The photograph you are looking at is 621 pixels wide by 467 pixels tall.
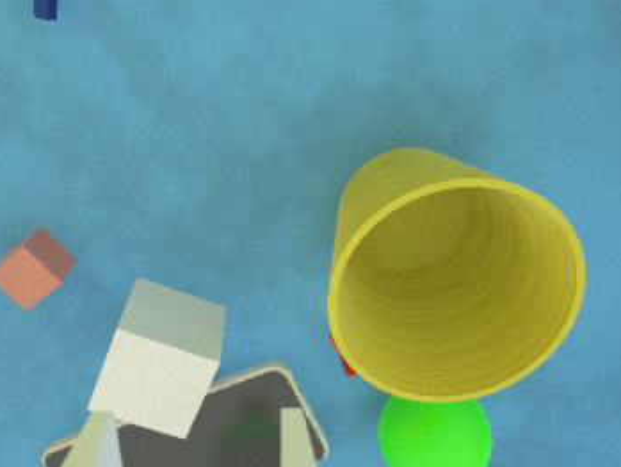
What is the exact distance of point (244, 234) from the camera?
289 mm

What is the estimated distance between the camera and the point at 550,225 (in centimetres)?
21.4

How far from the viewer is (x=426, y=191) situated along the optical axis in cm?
19.6

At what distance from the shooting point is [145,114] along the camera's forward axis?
0.26 meters

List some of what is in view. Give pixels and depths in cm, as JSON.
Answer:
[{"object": "phone", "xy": [210, 450], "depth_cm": 33.2}, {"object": "ball", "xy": [435, 442], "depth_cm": 28.5}, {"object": "cup", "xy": [449, 277], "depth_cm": 28.4}, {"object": "block", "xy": [161, 359], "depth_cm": 25.9}, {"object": "cube", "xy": [32, 268], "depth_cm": 26.2}]

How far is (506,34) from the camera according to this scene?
260mm

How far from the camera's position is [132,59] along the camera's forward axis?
252mm

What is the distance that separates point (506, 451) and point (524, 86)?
21.4cm

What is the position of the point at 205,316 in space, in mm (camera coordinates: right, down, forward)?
(-52, 41, 289)

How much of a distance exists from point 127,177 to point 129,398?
101 millimetres

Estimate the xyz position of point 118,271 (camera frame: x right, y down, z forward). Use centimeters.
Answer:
(-9.6, 1.9, 29.2)

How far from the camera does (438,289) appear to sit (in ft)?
0.92

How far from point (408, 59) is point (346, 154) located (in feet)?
0.16

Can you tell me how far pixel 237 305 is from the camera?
0.30 metres
